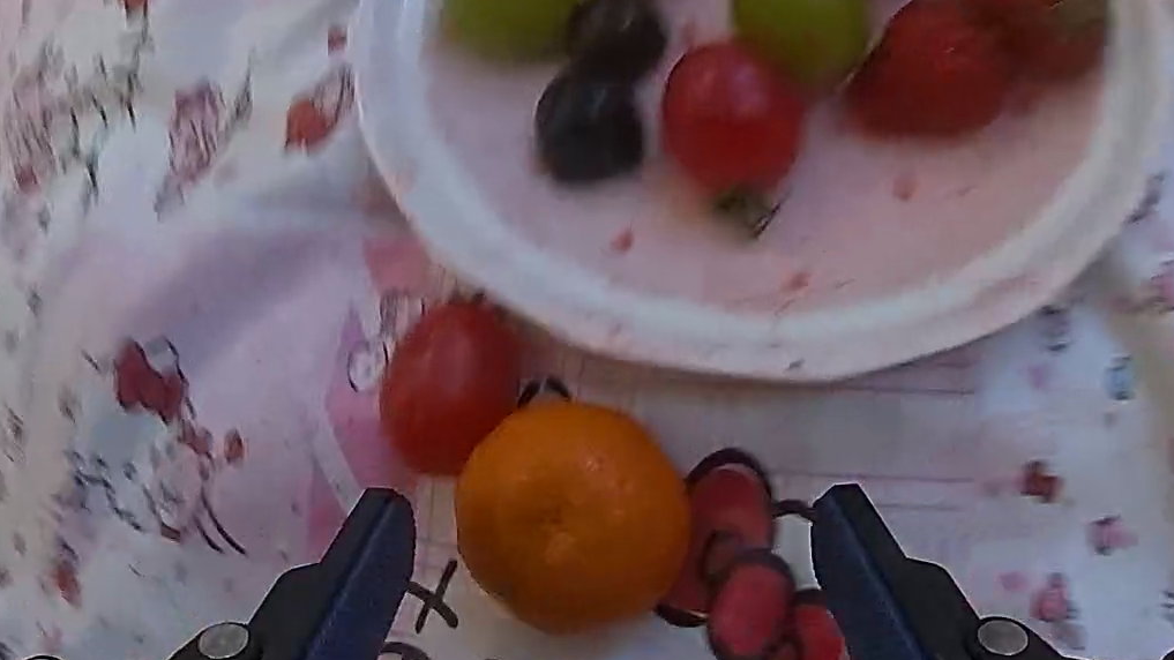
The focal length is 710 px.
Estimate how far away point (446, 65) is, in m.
0.168
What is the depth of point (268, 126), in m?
0.183
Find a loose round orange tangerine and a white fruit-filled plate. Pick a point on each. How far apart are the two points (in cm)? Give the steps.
Loose round orange tangerine: pixel (570, 515), depth ≈ 11.3 cm
White fruit-filled plate: pixel (759, 310), depth ≈ 13.1 cm
Offset across the image ≈ 4.8 cm
Depth offset = 13.1 − 11.3 = 1.8 cm
Straight-line distance = √(offset across the image² + depth offset²) = √(4.8² + 1.8²) = 5.1 cm
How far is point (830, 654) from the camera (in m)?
0.119
